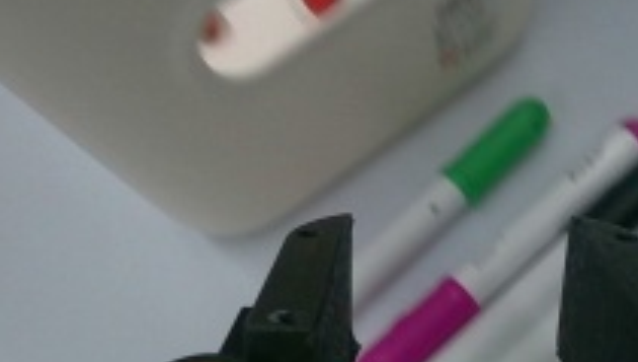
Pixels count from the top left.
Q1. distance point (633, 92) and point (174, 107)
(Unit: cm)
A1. 17.1 centimetres

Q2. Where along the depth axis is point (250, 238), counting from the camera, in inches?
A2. 10.2 inches

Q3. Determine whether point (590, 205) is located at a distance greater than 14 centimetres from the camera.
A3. Yes

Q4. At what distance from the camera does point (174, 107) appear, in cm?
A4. 17.8 centimetres

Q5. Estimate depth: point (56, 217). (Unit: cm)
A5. 28.9 centimetres

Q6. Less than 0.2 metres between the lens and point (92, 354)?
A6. No

